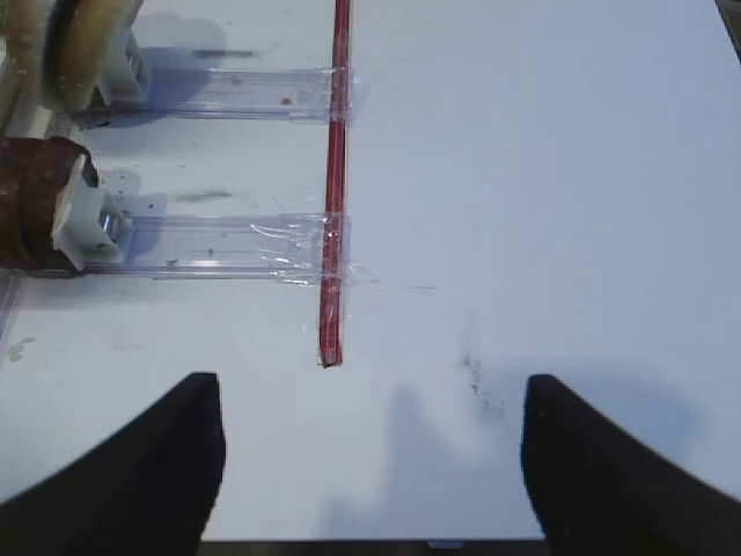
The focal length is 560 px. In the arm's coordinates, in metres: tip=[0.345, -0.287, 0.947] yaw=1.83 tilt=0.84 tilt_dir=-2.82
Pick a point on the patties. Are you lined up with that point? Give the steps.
Patties: at (41, 207)
Spot straight below the gripper: (390, 481)
Gap right in the image ~ -0.147 m
Gap up in the image ~ 0.104 m
Image right, in the arm's axes = (cos(yaw), sin(yaw)) = (cos(1.83), sin(1.83)) = (-0.256, 0.967)
Image up, in the arm's axes = (-sin(yaw), cos(yaw)) = (-0.967, -0.256)
Move = gap right * image right + gap up * image up = -0.147 * (-0.256, 0.967) + 0.104 * (-0.967, -0.256) = (-0.063, -0.169) m
Target = tip + move = (0.345, -0.287) + (-0.063, -0.169) = (0.282, -0.456) m
Distance to move = sqrt((-0.063)**2 + (-0.169)**2) = 0.180 m
Lined up (within 0.02 m)? 0.180 >= 0.02, so no
